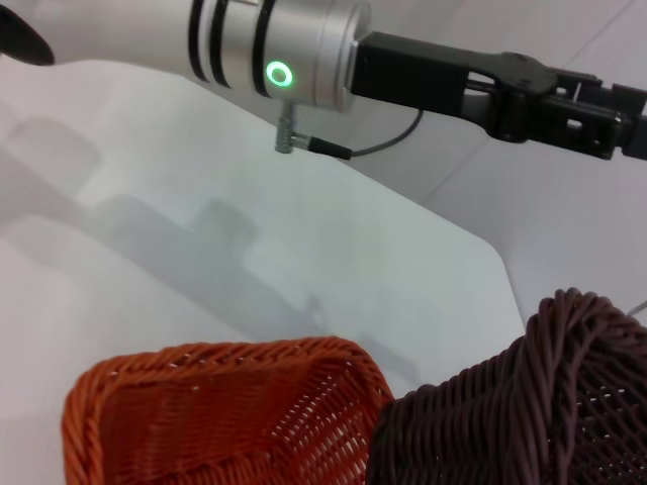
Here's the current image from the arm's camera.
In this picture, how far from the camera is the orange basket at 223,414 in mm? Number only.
351
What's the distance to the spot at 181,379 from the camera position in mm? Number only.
303
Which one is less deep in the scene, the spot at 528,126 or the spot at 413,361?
spot at 528,126
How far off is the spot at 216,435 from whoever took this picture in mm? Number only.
361
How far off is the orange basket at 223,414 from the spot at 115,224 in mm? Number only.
187
